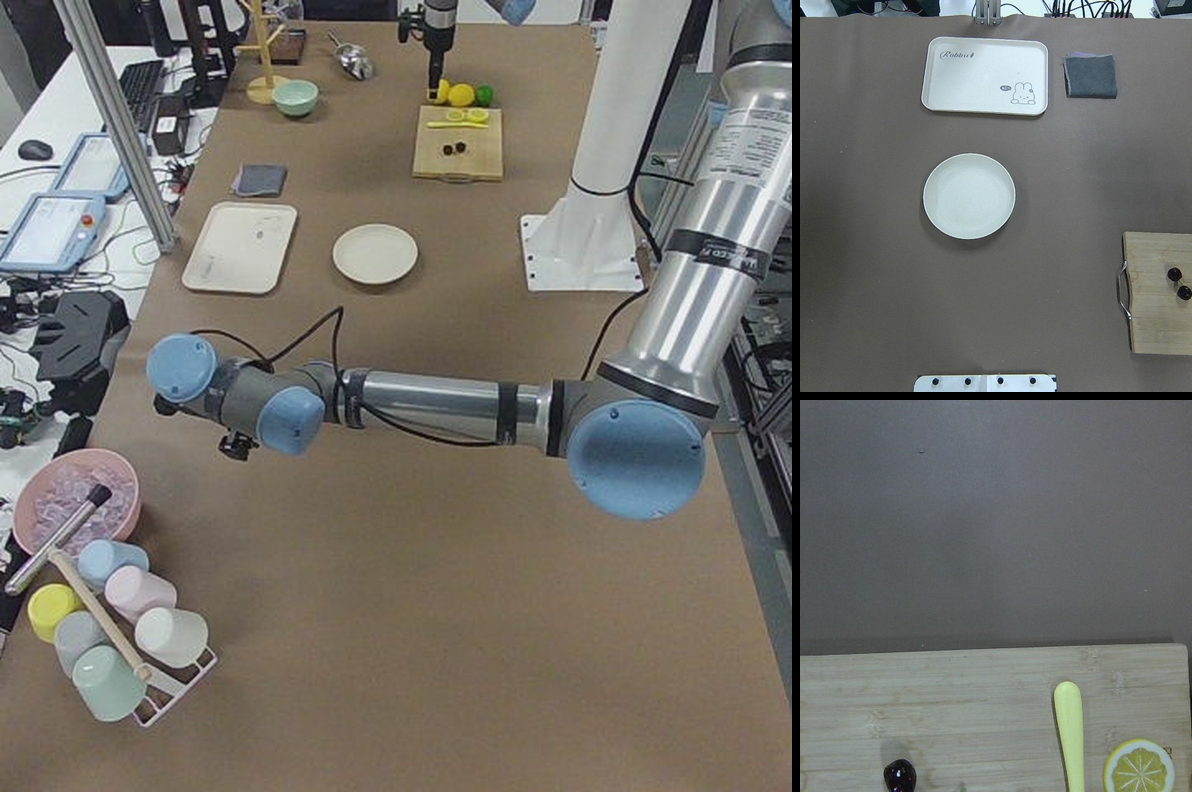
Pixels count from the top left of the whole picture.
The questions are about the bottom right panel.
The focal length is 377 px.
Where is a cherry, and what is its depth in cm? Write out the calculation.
Position in the image: (900, 776)
Edges: (883, 775), (916, 775)
Size in pixels = 916 - 883 = 33 px
True size ≈ 2.4 cm
Distance from the camera = focal length * true size / size in pixels = 377 * 2.4 / 33 = 27.4 cm
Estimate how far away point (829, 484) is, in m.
0.313
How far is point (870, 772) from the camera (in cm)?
28.7
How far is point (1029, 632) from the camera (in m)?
0.322
